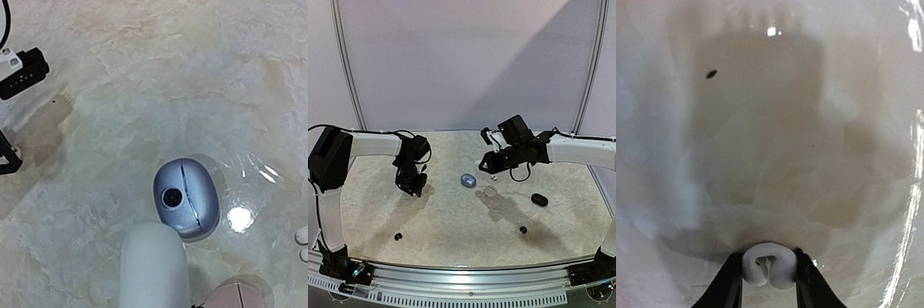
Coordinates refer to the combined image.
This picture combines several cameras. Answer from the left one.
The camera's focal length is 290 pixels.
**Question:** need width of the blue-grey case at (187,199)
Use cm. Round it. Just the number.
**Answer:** 5

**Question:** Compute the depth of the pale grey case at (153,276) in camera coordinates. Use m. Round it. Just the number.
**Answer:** 0.08

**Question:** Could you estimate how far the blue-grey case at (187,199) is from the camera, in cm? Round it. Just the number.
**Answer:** 21

